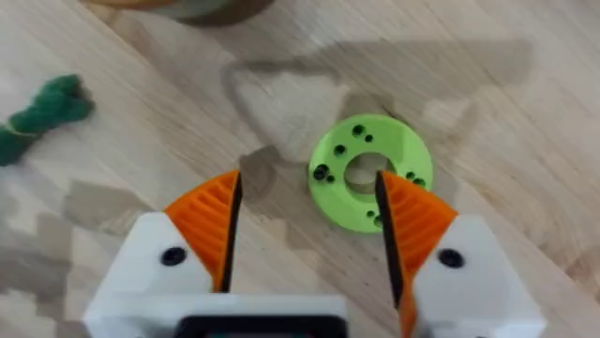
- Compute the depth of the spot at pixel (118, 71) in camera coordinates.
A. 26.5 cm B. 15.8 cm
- A. 26.5 cm
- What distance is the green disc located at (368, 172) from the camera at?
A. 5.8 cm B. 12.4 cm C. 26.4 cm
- C. 26.4 cm
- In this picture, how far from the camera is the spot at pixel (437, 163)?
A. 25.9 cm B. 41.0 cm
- A. 25.9 cm
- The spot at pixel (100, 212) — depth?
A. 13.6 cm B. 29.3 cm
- B. 29.3 cm
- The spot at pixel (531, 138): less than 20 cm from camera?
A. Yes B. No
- B. No
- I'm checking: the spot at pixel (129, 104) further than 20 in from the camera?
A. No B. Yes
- A. No
